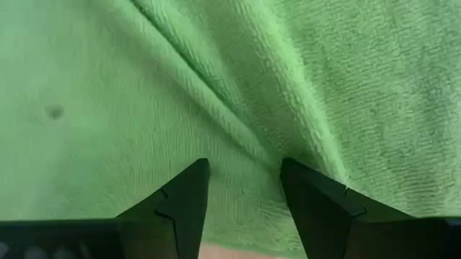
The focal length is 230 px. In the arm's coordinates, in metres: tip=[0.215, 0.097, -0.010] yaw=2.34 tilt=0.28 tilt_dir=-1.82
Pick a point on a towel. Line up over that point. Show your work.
Towel: pixel (248, 147)
Going straight down, the gripper lands at: (252, 169)
Gap right in the picture ≈ -0.001 m
Gap up in the picture ≈ 0.012 m
Picture right, in the arm's axes = (cos(yaw), sin(yaw)) = (cos(2.34), sin(2.34)) = (-0.696, 0.718)
Picture up, in the arm's axes = (-sin(yaw), cos(yaw)) = (-0.718, -0.696)
Move = gap right × picture right + gap up × picture up = -0.001 × (-0.696, 0.718) + 0.012 × (-0.718, -0.696) = (-0.008, -0.009) m
New position = tip + move = (0.215, 0.097) + (-0.008, -0.009) = (0.207, 0.088) m
Distance to move = √((-0.008)² + (-0.009)²) = 0.012 m
Lined up before the move (within 0.02 m)? 0.012 < 0.02, so yes
